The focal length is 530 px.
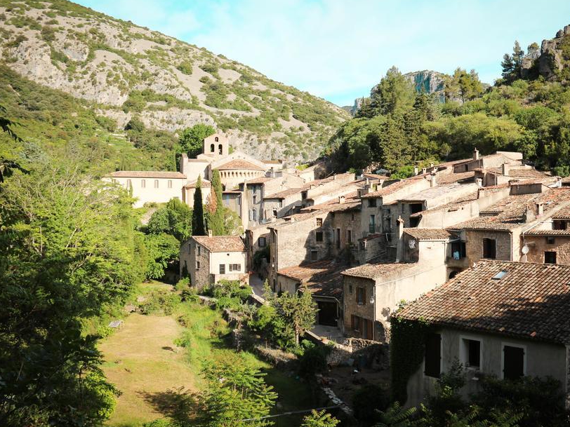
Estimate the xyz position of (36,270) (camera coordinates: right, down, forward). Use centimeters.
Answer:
(-781, 181, 1702)

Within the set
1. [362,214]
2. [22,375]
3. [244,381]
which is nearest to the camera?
[22,375]

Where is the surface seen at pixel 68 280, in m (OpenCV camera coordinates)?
(-7.50, 2.34, 18.69)

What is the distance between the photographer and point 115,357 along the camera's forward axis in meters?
29.1

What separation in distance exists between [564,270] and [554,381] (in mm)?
5849

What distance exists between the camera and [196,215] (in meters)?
55.5

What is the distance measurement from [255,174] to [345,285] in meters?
44.6

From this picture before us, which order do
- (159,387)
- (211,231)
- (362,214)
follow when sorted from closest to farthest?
(159,387)
(362,214)
(211,231)

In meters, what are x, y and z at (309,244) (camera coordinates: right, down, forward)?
(2.02, 2.48, 42.26)

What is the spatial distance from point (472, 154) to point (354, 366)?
4138 centimetres

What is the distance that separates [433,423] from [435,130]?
2209 inches

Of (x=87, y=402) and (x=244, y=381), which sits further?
(x=244, y=381)

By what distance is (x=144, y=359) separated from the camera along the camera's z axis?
2930 centimetres

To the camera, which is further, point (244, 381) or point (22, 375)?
point (244, 381)

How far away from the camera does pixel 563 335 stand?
14731 millimetres

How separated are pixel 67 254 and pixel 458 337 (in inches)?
749

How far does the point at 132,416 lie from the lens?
2170 cm

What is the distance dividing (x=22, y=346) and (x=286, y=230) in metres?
30.7

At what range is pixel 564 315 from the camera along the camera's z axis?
51.7ft

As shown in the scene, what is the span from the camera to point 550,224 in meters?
27.5

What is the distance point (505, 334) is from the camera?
15758 mm

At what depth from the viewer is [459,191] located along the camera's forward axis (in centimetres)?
3510

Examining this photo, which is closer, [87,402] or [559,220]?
[87,402]
